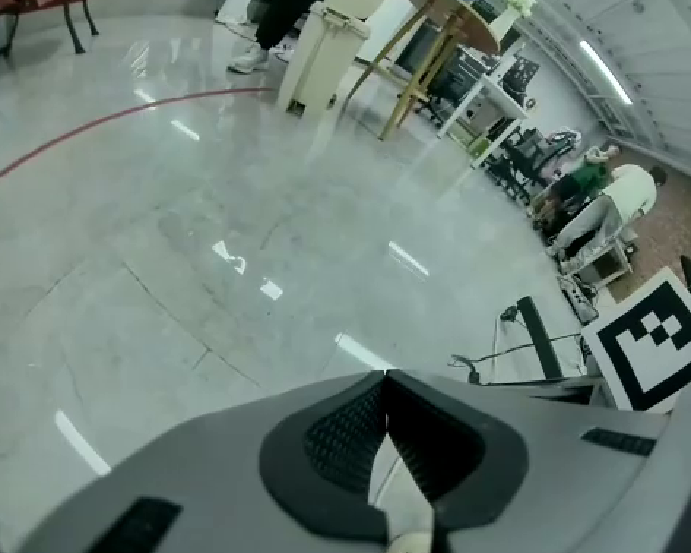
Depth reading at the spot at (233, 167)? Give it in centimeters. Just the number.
45.6
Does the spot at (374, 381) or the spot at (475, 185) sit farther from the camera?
spot at (475, 185)
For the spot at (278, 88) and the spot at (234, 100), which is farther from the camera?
spot at (278, 88)
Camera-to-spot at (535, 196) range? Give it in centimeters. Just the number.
256.7
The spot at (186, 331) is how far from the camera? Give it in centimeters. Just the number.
27.6
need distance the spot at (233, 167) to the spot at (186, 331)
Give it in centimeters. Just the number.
37.0
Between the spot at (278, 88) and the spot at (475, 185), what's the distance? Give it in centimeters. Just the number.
151.7
